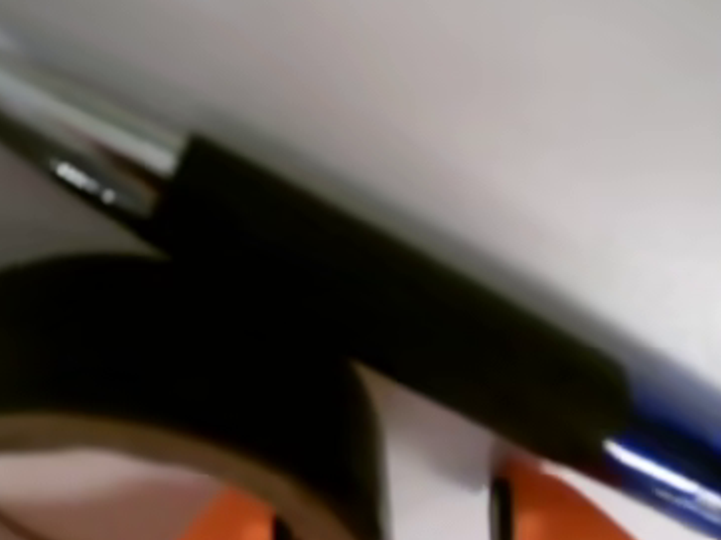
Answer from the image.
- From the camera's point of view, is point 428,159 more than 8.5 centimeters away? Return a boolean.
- False
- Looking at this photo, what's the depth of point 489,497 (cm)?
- 6.9 centimeters.
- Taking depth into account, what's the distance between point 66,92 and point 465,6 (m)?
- 0.026 meters.
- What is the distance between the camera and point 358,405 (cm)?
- 5.9 centimeters.
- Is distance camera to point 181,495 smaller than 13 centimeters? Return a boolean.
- True
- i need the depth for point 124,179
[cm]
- 4.4 centimeters.
